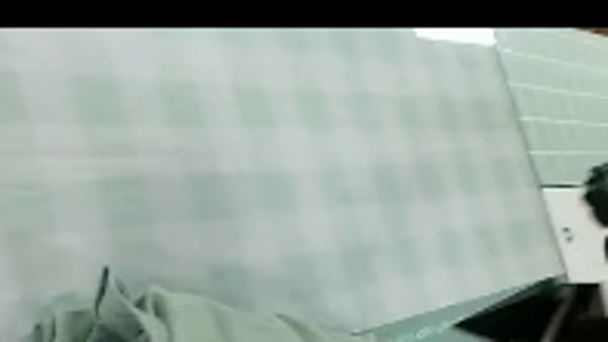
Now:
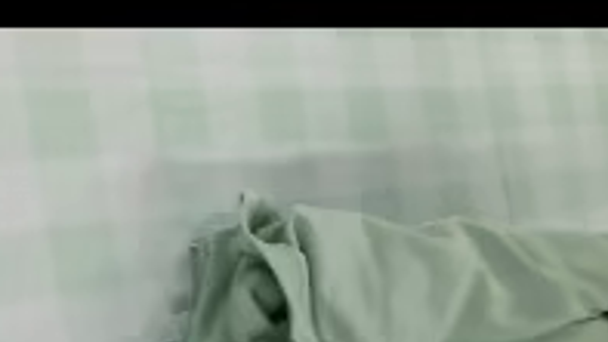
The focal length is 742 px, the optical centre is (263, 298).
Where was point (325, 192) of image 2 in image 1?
[170, 271]
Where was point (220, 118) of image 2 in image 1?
[63, 205]
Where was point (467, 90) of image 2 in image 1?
[301, 175]
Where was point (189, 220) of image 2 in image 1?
[34, 303]
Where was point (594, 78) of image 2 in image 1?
[415, 162]
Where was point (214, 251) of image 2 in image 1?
[58, 331]
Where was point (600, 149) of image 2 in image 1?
[426, 224]
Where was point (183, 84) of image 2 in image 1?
[25, 173]
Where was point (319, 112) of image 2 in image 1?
[161, 197]
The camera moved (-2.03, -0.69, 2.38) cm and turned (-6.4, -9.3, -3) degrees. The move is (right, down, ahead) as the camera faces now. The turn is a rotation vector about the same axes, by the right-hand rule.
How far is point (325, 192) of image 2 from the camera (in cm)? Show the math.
Match in image 1: (170, 271)
Lens distortion: small
Without the rotation = (170, 271) rotated by (6.4, 9.3, 3) degrees = (294, 186)
Parallax in x = 294 - 325 = -31 px
Pixels from centre = 294 - 263 = 31 px
Depth = (focal length × move right - pixels from centre × move ahead) / parallax = (742 × (-2.03) - 31 × 2.38) / (-31) = (-1506.26 - 73.78) / (-31) = -1580.04 / (-31) = 51.0 cm
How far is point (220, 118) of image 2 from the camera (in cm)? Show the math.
Match in image 1: (63, 205)
Lens distortion: small
Without the rotation = (63, 205) rotated by (6.4, 9.3, 3) degrees = (192, 116)
Parallax in x = 192 - 220 = -28 px
Pixels from centre = 192 - 263 = -71 px
Depth = (focal length × move right - pixels from centre × move ahead) / parallax = (742 × (-2.03) - (-71) × 2.38) / (-28) = (-1506.26 - (-168.98)) / (-28) = -1337.28 / (-28) = 47.8 cm
